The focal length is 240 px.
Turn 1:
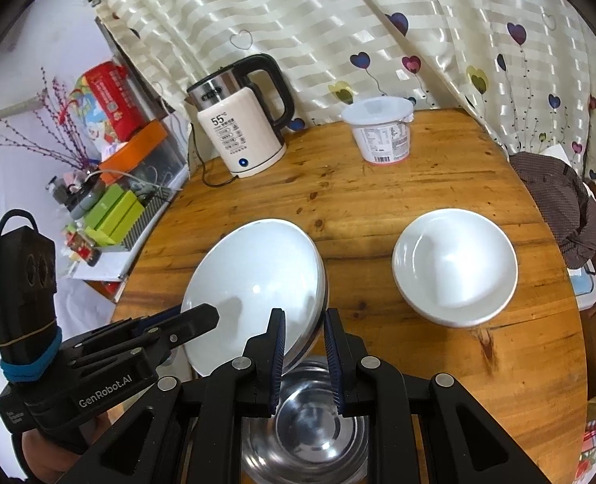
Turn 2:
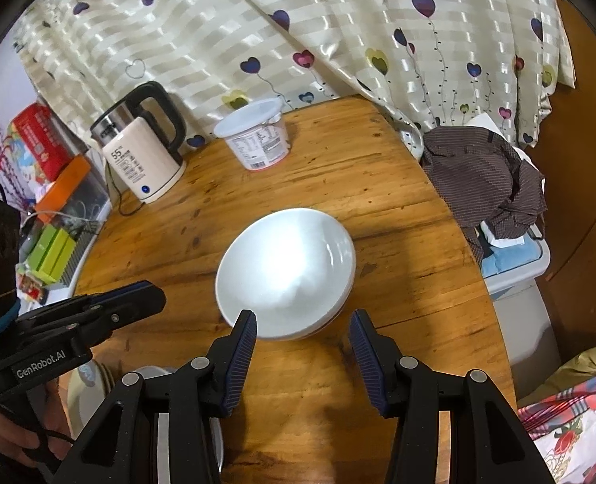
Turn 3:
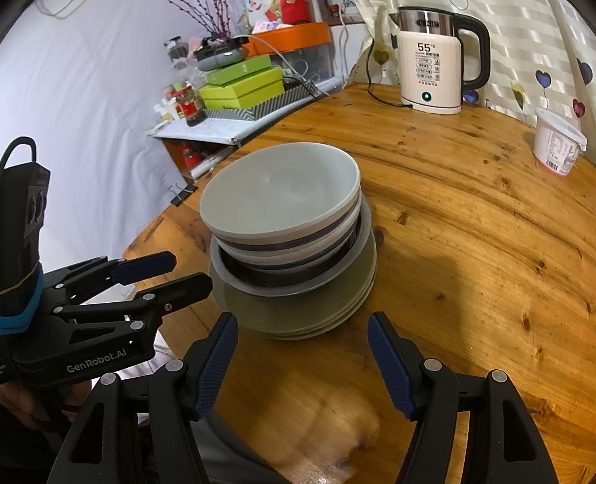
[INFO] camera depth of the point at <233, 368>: 0.181 m
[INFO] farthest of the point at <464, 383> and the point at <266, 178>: the point at <266, 178>
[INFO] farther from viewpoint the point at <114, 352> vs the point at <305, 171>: the point at <305, 171>
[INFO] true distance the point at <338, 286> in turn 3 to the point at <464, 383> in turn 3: 0.118 m
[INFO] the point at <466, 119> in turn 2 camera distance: 0.550 m
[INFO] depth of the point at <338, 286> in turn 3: 0.174 m
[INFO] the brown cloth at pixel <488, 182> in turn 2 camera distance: 0.411 m
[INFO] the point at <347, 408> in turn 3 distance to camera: 0.142 m
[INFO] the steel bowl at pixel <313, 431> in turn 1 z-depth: 0.167 m
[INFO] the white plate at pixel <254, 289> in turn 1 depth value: 0.179 m
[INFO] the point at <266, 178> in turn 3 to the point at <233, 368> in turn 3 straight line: 0.160 m
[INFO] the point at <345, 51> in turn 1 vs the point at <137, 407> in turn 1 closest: the point at <137, 407> in turn 1
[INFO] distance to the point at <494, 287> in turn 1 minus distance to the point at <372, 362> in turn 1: 0.080 m
